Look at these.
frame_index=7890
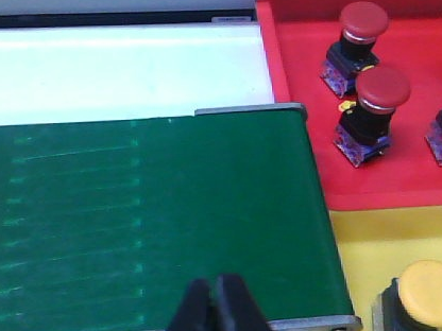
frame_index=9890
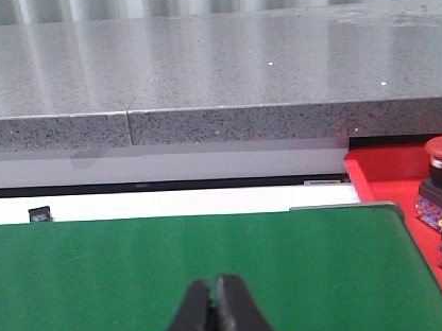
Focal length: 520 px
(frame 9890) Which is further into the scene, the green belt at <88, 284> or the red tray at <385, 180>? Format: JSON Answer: {"result": "red tray"}
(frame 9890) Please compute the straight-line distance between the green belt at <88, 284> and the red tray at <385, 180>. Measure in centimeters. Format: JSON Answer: {"result_cm": 35.7}
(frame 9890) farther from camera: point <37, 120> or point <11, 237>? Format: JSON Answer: {"result": "point <37, 120>"}
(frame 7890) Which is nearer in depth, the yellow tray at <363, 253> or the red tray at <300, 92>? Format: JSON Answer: {"result": "yellow tray"}
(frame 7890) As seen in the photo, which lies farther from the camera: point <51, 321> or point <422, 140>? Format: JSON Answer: {"result": "point <422, 140>"}
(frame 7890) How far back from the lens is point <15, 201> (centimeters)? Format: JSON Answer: {"result_cm": 31.7}
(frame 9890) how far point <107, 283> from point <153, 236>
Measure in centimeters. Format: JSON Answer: {"result_cm": 5.4}
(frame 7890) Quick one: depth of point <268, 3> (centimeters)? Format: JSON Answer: {"result_cm": 49.5}
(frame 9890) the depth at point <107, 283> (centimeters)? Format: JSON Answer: {"result_cm": 31.7}
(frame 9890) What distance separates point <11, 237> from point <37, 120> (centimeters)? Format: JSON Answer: {"result_cm": 20.0}
